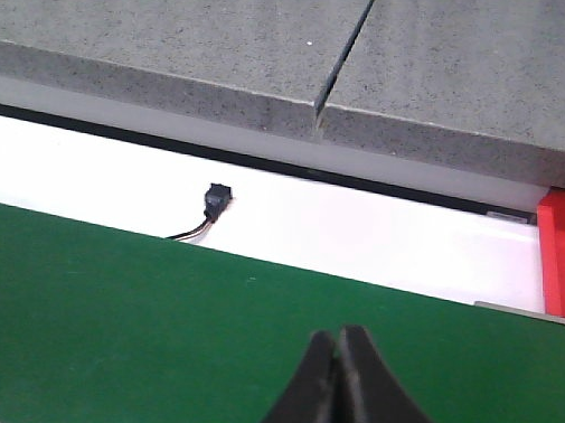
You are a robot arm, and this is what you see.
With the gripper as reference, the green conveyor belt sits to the left.
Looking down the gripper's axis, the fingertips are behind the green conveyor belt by 183 mm.
